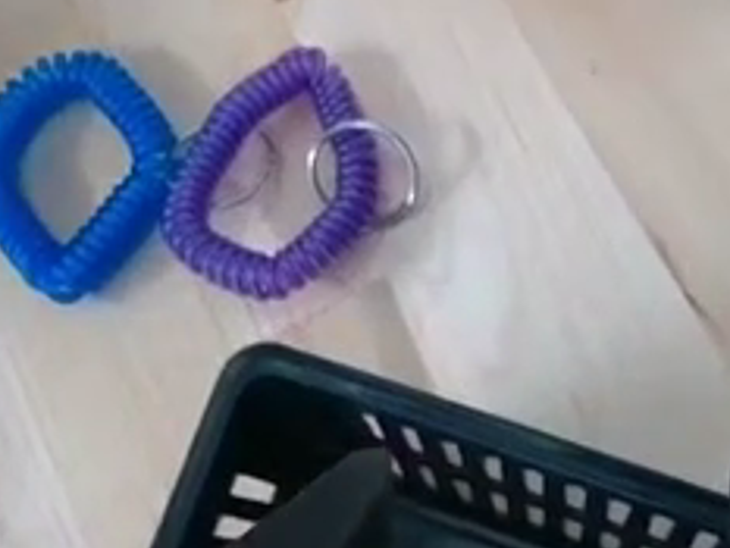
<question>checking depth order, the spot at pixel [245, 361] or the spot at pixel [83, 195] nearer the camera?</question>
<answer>The spot at pixel [245, 361].</answer>
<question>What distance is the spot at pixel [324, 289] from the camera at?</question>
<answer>21.8 cm.</answer>
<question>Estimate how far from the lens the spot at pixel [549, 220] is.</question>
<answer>21.1 cm.</answer>
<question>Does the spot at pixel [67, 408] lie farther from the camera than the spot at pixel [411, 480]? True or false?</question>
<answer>True.</answer>
